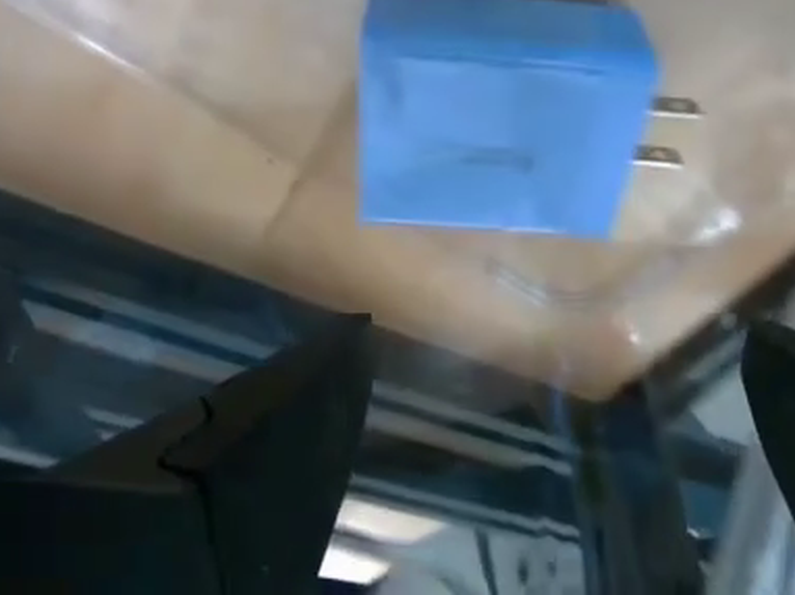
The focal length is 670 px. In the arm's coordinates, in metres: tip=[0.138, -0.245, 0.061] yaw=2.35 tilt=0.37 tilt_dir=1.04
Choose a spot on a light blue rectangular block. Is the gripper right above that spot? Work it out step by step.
Light blue rectangular block: pixel (509, 79)
Going straight down, the gripper lands at: (523, 194)
Gap right in the image ≈ -0.004 m
Gap up in the image ≈ 0.028 m
Image right, in the arm's axes = (cos(yaw), sin(yaw)) = (cos(2.35), sin(2.35)) = (-0.703, 0.711)
Image up, in the arm's axes = (-sin(yaw), cos(yaw)) = (-0.711, -0.703)
Move = gap right × image right + gap up × image up = -0.004 × (-0.703, 0.711) + 0.028 × (-0.711, -0.703) = (-0.017, -0.023) m
New position = tip + move = (0.138, -0.245) + (-0.017, -0.023) = (0.121, -0.268) m
Distance to move = √((-0.017)² + (-0.023)²) = 0.029 m
Lined up (within 0.02 m)? 0.029 ≥ 0.02, so no
